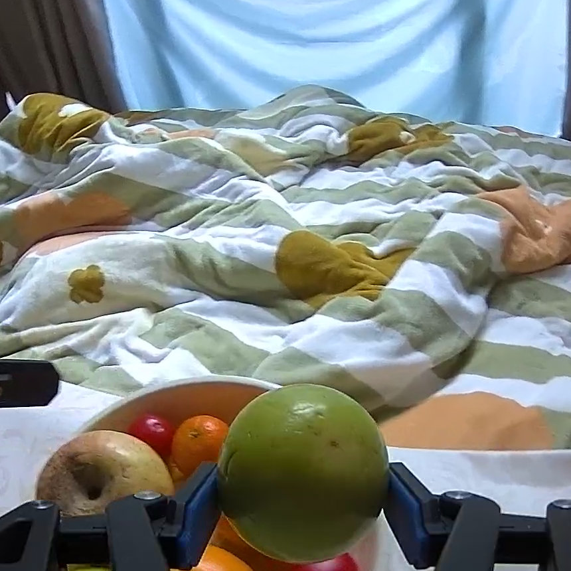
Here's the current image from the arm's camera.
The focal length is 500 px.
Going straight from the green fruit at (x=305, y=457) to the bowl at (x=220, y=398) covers 17.6 cm.
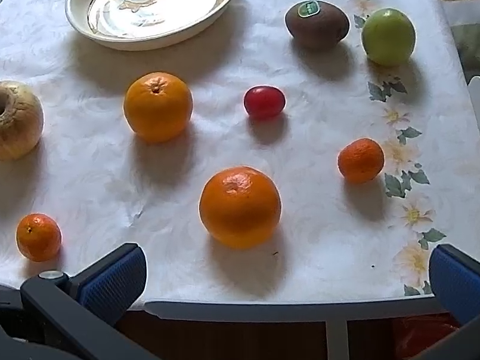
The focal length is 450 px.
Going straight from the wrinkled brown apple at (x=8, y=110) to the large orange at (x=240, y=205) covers 21.3 cm.
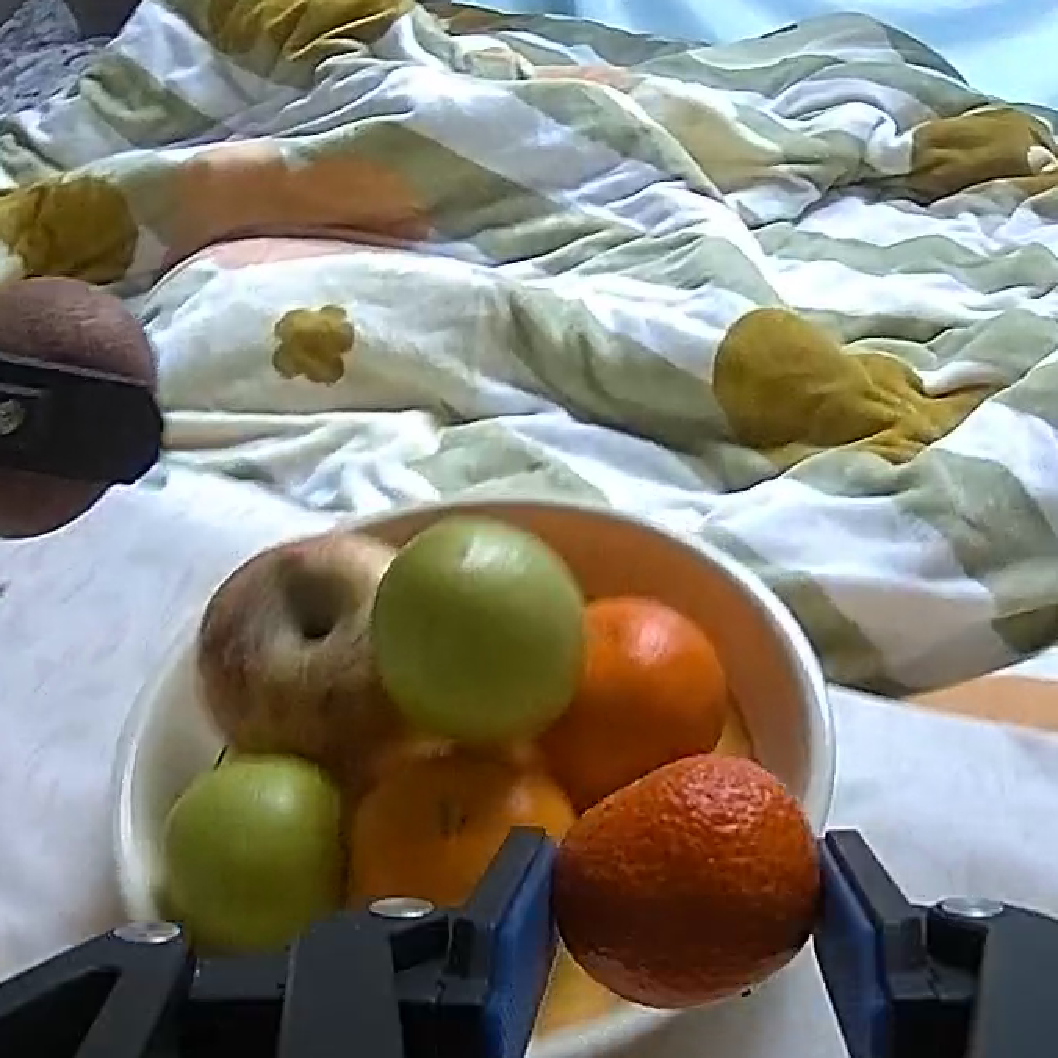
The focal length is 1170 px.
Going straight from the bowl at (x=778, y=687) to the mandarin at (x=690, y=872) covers 19.6 cm.
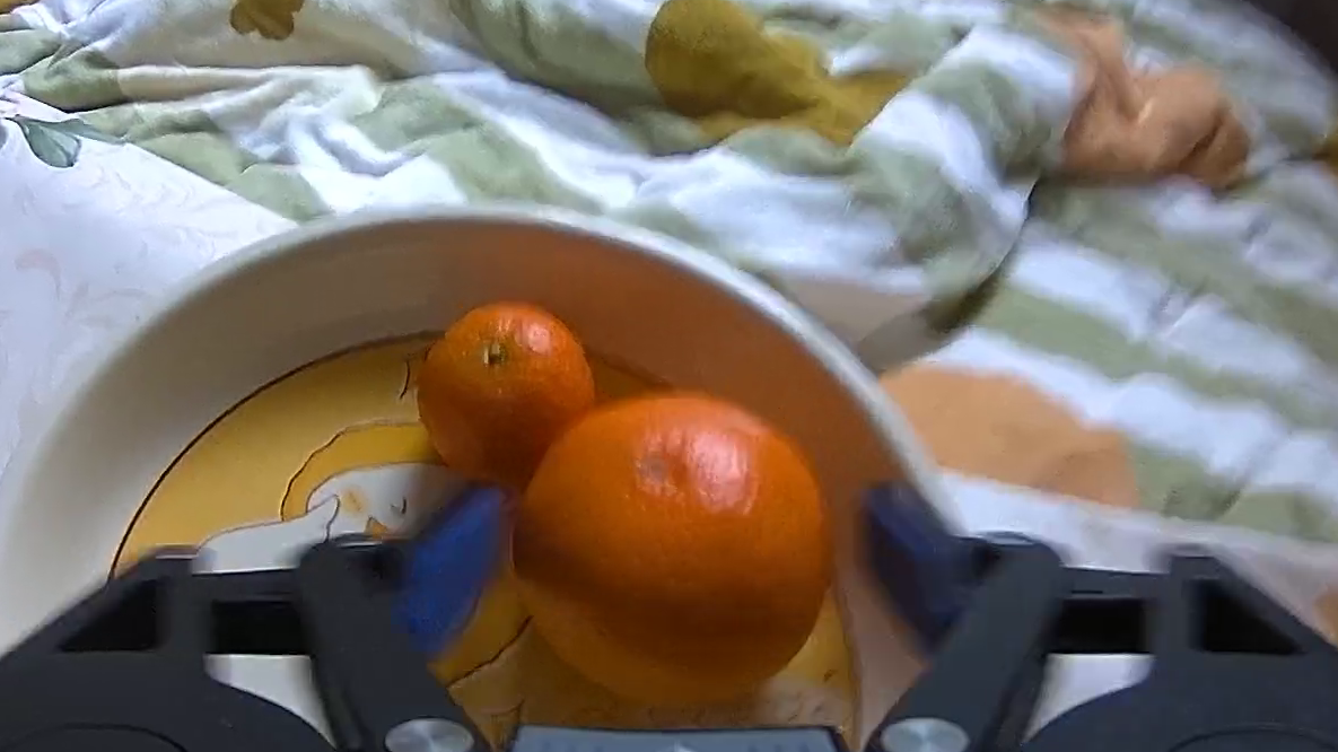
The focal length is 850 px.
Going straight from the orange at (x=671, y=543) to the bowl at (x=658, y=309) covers 7.5 cm.
